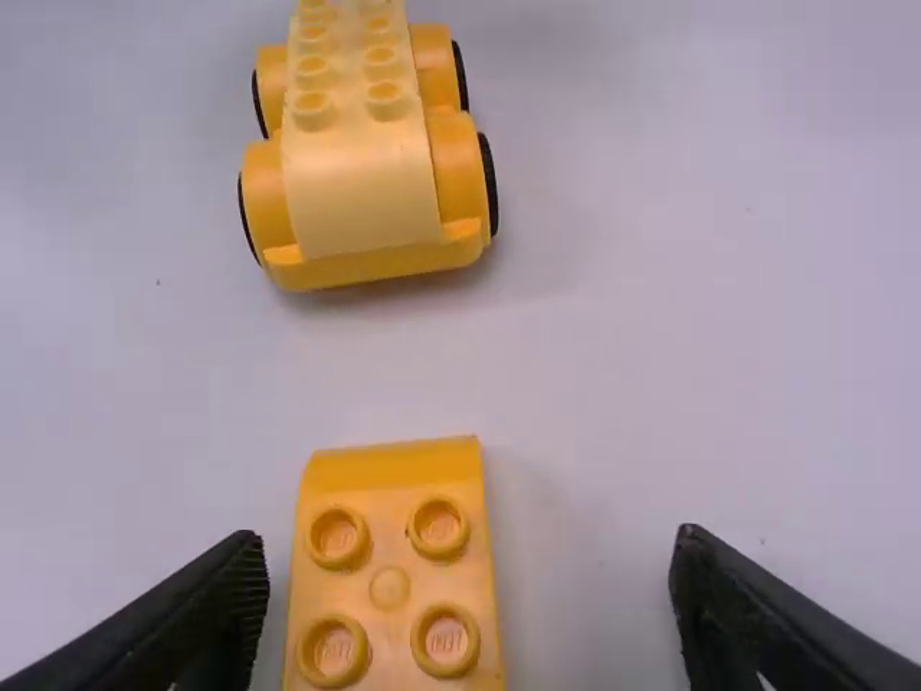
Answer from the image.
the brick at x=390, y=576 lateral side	Left
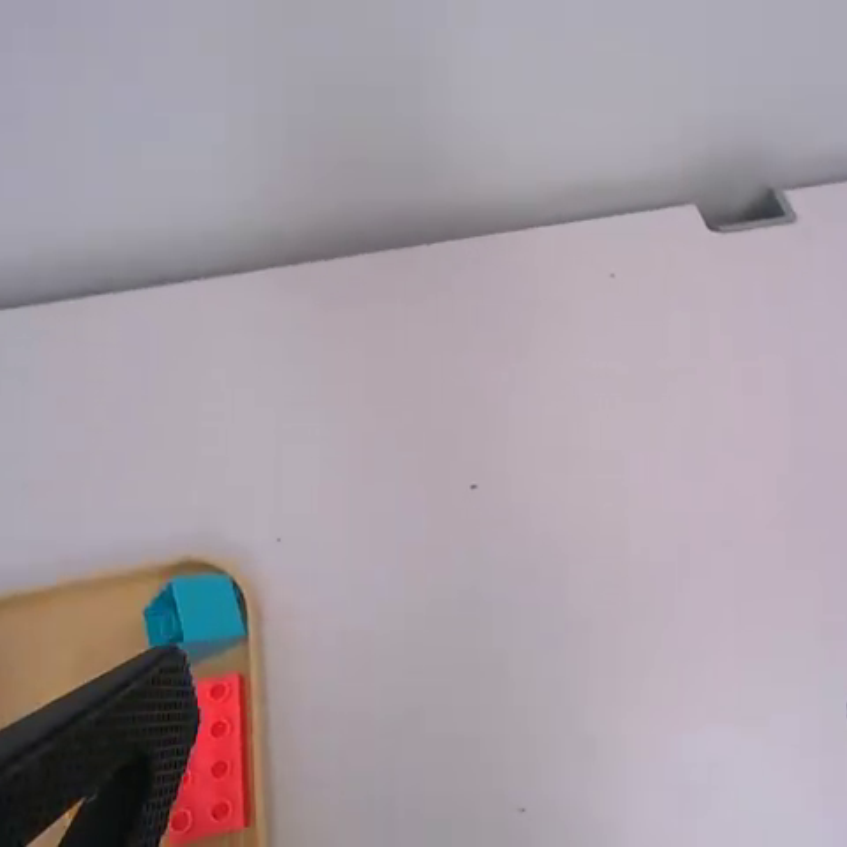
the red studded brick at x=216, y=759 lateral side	Left
